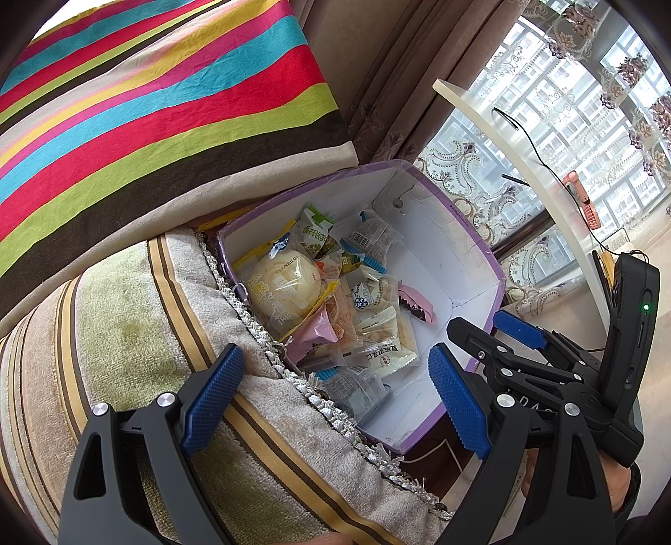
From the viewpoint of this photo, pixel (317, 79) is 10 inches away.
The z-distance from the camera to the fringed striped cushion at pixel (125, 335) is 3 inches.
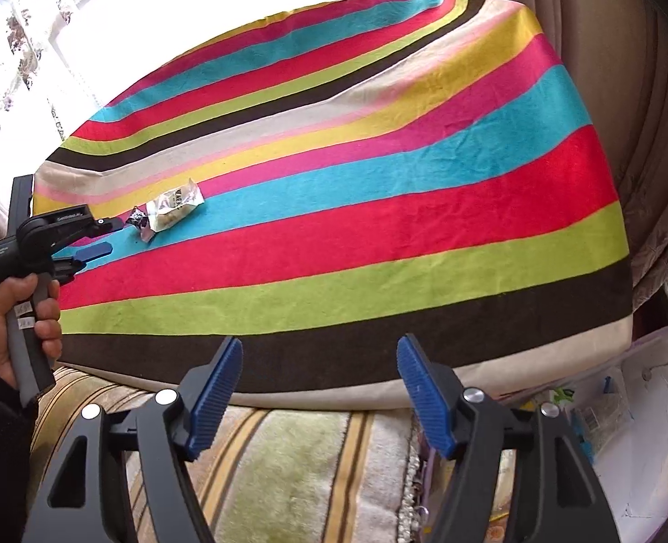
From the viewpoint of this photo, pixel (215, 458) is 5 inches away.
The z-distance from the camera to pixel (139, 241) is 12 inches.
